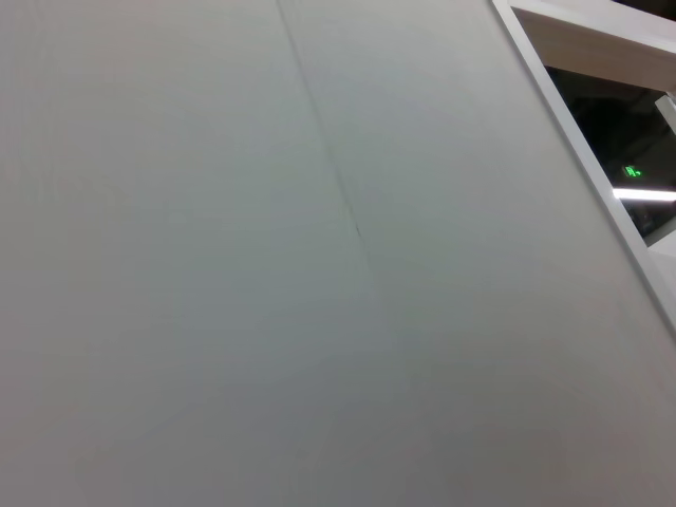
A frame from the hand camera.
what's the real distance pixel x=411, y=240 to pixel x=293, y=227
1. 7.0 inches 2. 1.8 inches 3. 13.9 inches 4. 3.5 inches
1. 7.0 inches

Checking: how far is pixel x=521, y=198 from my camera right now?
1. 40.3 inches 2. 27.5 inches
1. 40.3 inches

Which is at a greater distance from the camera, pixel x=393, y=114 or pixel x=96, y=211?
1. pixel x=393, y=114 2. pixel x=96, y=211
1. pixel x=393, y=114

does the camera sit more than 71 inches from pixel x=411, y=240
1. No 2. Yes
1. No

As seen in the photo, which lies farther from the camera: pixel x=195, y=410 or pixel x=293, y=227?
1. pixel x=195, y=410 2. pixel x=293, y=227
2. pixel x=293, y=227

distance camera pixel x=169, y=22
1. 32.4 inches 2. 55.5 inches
1. 32.4 inches

